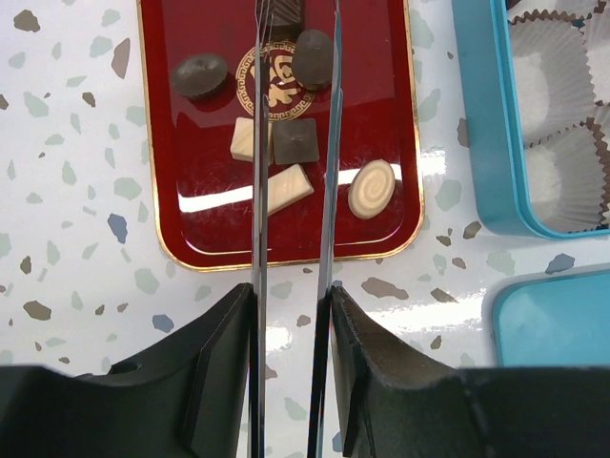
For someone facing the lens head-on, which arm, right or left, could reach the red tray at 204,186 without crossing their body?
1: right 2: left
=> 1
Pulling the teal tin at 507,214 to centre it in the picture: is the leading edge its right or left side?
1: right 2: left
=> 2
